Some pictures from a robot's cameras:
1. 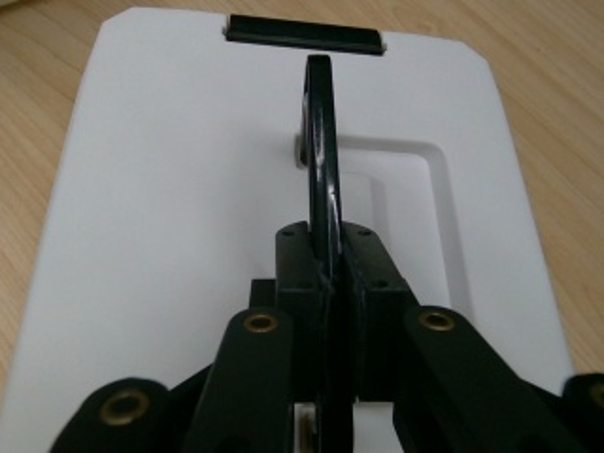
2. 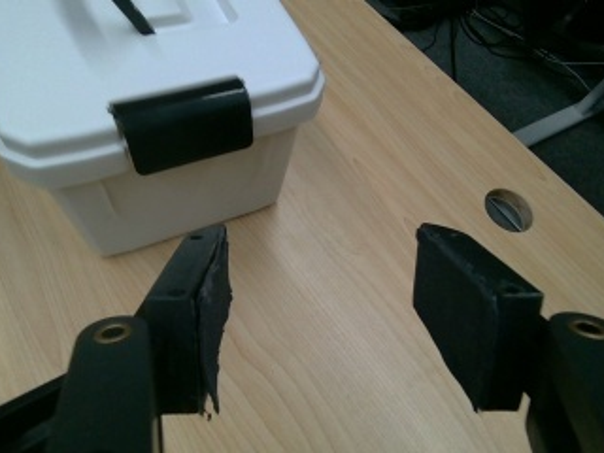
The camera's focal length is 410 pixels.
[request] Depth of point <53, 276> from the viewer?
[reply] Approximately 295 mm
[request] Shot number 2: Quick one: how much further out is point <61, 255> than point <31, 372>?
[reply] Approximately 41 mm
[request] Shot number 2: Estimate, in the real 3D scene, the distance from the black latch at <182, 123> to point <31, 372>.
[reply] Approximately 197 mm
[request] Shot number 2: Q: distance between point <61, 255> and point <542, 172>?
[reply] Approximately 451 mm
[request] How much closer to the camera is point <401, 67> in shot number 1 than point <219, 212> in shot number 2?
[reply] 130 mm
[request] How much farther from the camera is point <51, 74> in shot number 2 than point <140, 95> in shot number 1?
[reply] 37 mm
